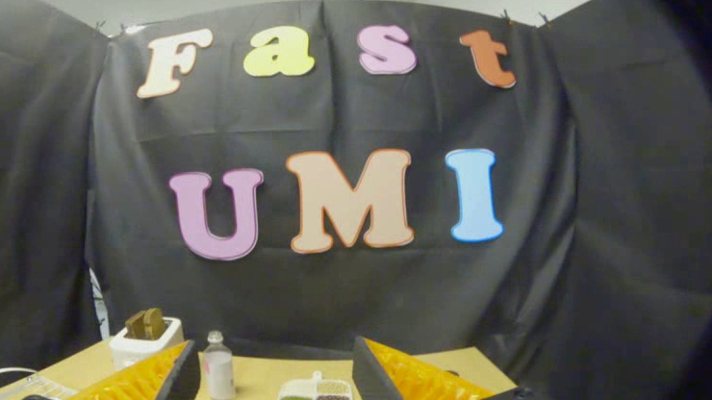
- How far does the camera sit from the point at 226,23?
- 38.5 in
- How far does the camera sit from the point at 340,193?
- 35.3 in
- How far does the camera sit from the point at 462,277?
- 34.3 in
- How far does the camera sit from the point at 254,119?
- 36.1 in
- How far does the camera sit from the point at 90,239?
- 31.7 in
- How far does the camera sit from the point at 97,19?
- 34.0 in
